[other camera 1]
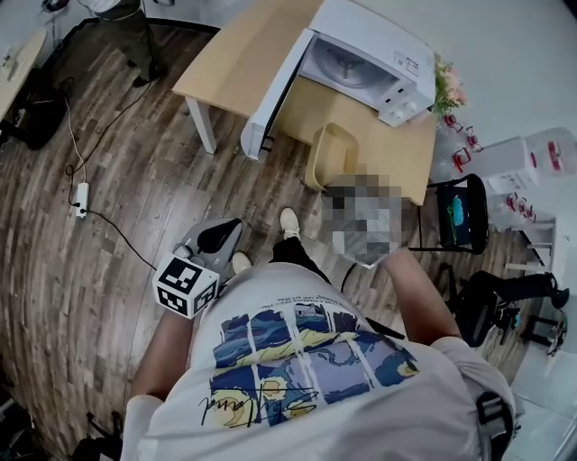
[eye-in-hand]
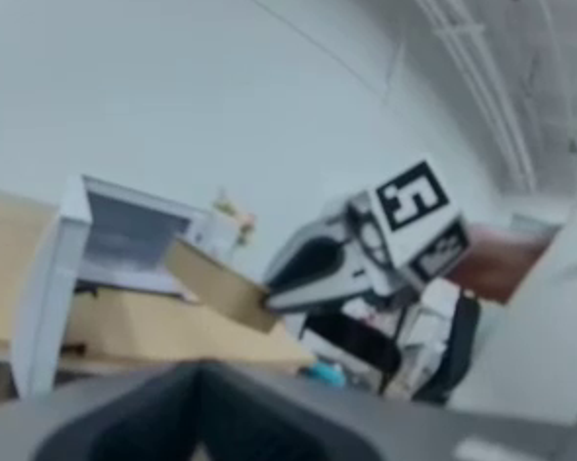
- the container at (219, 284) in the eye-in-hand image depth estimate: 27.5 centimetres
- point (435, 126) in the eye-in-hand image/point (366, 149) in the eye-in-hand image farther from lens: point (435, 126) in the eye-in-hand image
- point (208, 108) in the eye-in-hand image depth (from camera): 137.2 centimetres
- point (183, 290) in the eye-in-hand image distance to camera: 72.7 centimetres
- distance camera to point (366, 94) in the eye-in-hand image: 213.2 centimetres
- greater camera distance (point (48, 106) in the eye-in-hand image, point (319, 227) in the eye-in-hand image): point (48, 106) in the eye-in-hand image
